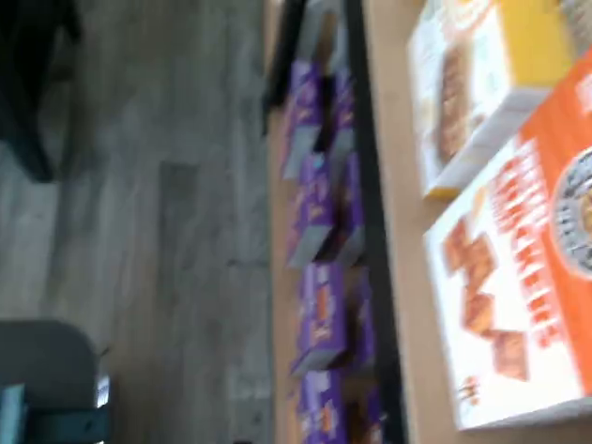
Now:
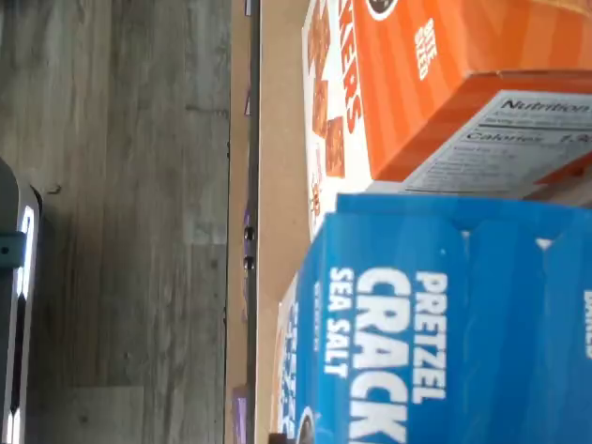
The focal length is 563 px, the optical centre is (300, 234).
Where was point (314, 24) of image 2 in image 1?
[458, 242]
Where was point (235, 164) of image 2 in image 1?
[279, 318]
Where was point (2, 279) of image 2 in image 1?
out of view
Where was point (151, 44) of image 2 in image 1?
[194, 208]
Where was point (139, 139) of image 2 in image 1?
[184, 296]
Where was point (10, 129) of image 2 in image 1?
[62, 292]
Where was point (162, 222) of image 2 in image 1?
[207, 377]
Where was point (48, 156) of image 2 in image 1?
[97, 317]
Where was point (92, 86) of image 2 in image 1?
[140, 249]
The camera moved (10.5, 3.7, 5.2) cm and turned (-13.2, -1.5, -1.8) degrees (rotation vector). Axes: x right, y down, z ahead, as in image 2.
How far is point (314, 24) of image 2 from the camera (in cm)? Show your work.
Same point in image 1: (458, 242)
Lens distortion: small
With the camera's turn undone = (458, 242) rotated by (13.2, 1.5, 1.8) degrees = (480, 115)
Disparity in x = 480 − 314 = 166 px
Pixels from centre = 480 − 300 = 180 px
Depth = (focal length × move right − pixels from centre × move ahead) ÷ disparity = (563 × 10.5 − 180 × 5.2) ÷ 166 = (5911.5 − 936) ÷ 166 = 4975.5 ÷ 166 = 30.0 cm
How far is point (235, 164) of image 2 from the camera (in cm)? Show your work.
Same point in image 1: (279, 318)
Lens distortion: small
With the camera's turn undone = (279, 318) rotated by (13.2, 1.5, 1.8) degrees = (293, 187)
Disparity in x = 293 − 235 = 58 px
Pixels from centre = 293 − 300 = -7 px
Depth = (focal length × move right − pixels from centre × move ahead) ÷ disparity = (563 × 10.5 − (-7) × 5.2) ÷ 58 = (5911.5 − (-36.4)) ÷ 58 = 5947.9 ÷ 58 = 102.5 cm
